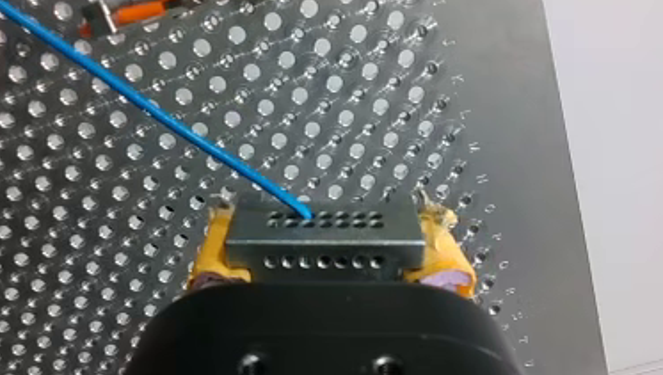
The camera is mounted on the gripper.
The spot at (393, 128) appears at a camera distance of 33 cm.
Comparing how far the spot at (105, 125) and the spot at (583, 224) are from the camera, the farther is the spot at (583, 224).
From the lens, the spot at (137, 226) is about 33 cm away.
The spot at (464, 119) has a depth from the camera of 33 cm.
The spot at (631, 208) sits 36 cm from the camera.
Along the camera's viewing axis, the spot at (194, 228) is 33 cm out.
